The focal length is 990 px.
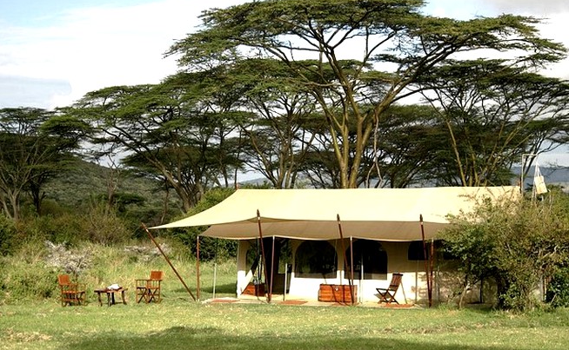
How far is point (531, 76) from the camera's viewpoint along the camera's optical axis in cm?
3633

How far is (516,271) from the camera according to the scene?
54.4 feet

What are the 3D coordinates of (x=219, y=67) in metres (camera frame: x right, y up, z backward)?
(-2.26, 3.77, -34.68)

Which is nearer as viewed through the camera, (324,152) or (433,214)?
(433,214)

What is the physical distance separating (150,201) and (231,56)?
89.8 feet

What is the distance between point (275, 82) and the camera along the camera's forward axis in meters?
31.5

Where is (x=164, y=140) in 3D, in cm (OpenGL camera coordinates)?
(-493, 143, -4090)

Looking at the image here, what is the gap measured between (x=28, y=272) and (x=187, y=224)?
3.41m

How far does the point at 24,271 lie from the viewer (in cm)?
2046

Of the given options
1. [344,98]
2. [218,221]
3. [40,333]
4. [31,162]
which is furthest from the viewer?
[31,162]

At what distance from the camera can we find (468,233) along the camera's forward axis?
56.5 ft

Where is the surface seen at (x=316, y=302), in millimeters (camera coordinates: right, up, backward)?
(641, -2582, -20081)

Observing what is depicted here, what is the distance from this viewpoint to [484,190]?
64.3ft

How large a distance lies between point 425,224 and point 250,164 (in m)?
26.0

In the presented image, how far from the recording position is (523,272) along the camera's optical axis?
16600mm

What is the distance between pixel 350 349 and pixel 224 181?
3481cm

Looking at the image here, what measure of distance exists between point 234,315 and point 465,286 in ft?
14.0

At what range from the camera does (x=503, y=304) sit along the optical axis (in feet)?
56.7

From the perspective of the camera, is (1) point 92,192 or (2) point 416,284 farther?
(1) point 92,192

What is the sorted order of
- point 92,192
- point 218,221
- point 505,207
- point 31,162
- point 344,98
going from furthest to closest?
1. point 92,192
2. point 31,162
3. point 344,98
4. point 218,221
5. point 505,207

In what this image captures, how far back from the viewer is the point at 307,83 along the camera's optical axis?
32.3 metres

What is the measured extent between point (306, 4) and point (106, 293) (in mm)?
12451
